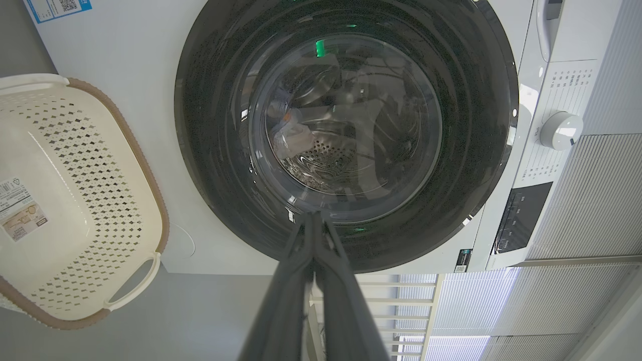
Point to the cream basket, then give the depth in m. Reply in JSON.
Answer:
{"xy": [65, 201], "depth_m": 0.367}

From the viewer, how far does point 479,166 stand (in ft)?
1.035

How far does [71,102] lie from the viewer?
0.304 m

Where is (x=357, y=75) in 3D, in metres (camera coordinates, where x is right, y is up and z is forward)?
(0.054, 0.135, 0.333)

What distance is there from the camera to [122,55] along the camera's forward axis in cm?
31.5

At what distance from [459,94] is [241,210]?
13.29 inches

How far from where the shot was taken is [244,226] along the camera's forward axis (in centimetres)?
38.7

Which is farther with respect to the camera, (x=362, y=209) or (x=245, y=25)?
(x=362, y=209)

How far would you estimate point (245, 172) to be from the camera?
0.367 metres

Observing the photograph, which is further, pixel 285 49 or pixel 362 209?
pixel 362 209

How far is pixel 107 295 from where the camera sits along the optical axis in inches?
12.51

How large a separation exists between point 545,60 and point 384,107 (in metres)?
0.191

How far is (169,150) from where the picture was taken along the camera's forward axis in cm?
38.1

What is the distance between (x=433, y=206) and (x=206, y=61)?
1.186 ft

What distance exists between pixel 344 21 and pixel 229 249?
0.433 metres

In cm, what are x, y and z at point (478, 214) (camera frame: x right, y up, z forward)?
(25.1, -6.3, 37.8)

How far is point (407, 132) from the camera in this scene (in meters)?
0.350

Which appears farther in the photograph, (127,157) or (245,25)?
(127,157)
